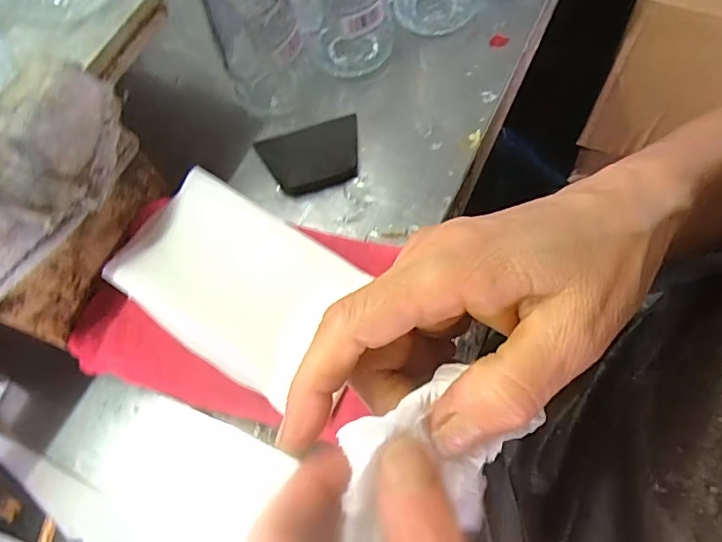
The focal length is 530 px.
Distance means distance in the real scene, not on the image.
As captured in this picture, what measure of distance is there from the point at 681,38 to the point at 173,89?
48.8 centimetres

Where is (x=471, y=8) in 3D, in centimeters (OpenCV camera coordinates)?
(9.0, -21.3, 43.3)

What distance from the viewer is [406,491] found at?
0.14 meters

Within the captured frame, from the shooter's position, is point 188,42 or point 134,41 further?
point 188,42

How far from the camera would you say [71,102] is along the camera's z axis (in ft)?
0.86

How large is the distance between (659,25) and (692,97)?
9.9 centimetres

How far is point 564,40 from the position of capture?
68.4 cm

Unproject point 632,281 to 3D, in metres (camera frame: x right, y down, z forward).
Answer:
(0.085, 0.003, 0.166)

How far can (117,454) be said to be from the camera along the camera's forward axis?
32.3 centimetres

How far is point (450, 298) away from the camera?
16.0 cm

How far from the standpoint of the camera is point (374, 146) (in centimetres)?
39.4

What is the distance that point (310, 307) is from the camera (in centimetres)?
29.5

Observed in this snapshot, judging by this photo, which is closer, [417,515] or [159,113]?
[417,515]

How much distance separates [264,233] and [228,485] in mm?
148

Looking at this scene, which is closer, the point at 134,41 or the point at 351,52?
the point at 134,41

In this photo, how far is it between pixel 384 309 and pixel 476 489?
65mm

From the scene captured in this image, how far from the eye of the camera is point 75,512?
0.31 metres

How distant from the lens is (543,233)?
163mm

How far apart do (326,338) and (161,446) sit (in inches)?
8.44

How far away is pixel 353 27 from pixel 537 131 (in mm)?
496

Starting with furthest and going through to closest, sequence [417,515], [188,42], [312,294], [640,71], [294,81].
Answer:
1. [640,71]
2. [188,42]
3. [294,81]
4. [312,294]
5. [417,515]

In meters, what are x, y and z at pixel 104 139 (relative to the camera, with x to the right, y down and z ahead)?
(-0.137, -0.070, 0.284)

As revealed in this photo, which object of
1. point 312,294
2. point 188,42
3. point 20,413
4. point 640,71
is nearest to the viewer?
point 312,294
